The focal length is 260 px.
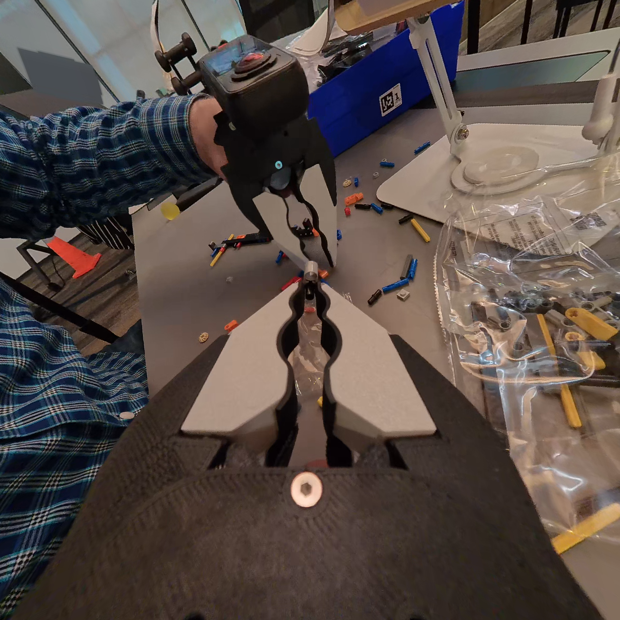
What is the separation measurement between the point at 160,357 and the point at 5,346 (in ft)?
0.438

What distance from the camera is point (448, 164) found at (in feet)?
1.030

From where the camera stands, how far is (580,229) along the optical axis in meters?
0.198

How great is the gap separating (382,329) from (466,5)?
3.686 meters

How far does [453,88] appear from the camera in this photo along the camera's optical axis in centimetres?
43.8

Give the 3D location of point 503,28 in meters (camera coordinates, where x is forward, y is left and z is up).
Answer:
(2.186, -1.630, 2.368)

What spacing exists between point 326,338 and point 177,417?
0.059 m

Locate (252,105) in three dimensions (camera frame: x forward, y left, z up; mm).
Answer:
(131, 29, 103)

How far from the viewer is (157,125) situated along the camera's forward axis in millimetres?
253

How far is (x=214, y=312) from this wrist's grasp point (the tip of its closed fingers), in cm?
22.1

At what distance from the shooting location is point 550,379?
0.150 metres

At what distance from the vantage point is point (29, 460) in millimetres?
171

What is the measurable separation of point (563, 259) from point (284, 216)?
0.724 ft

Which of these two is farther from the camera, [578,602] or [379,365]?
[379,365]

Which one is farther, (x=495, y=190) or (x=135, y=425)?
(x=495, y=190)

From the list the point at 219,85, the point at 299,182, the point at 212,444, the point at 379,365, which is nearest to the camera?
the point at 212,444

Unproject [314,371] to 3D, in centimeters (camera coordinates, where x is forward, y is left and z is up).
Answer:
(22.3, -0.3, -5.3)

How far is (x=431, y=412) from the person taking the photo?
6.8 cm

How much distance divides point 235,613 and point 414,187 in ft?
1.192

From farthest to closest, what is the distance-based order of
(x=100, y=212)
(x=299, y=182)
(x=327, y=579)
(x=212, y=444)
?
(x=100, y=212) → (x=299, y=182) → (x=212, y=444) → (x=327, y=579)

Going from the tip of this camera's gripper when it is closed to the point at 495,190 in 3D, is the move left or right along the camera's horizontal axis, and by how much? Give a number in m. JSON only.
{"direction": "right", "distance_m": 0.179}

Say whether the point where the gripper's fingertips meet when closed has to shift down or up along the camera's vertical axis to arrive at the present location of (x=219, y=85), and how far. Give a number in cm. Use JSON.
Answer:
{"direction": "up", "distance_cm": 10.4}

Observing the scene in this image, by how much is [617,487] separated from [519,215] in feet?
0.664

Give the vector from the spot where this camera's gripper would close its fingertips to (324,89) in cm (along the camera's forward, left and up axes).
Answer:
(22.9, -2.0, 30.9)

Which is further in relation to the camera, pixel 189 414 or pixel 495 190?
pixel 495 190

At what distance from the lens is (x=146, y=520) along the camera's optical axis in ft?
0.148

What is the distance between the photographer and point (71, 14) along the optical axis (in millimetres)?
3094
